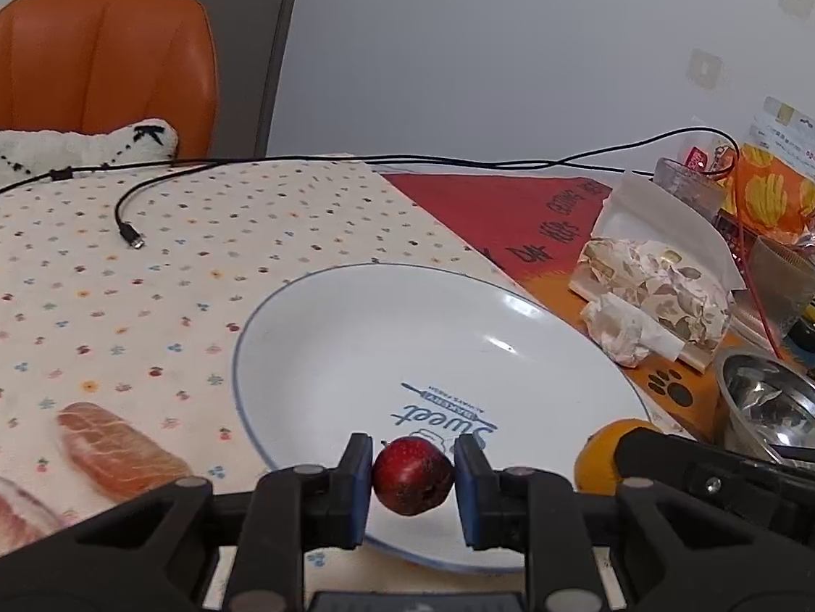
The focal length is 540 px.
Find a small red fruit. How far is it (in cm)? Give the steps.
Location: (411, 470)
Edges: (379, 452), (442, 501)
Size in the image = sqrt((442 - 379)^2 + (501 - 452)^2) = 80 px
Real size ≈ 2.1 cm
Depth = focal length * real size / size in the image = 540 * 2.1 / 80 = 14.2 cm
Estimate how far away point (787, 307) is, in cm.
44.2
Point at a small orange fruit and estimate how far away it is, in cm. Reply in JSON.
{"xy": [596, 474], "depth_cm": 17.2}
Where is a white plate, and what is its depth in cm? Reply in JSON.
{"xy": [383, 349], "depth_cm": 30.0}
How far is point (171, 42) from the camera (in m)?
0.674
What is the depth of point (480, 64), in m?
1.018
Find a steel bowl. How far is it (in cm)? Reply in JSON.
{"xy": [774, 405], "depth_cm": 33.3}
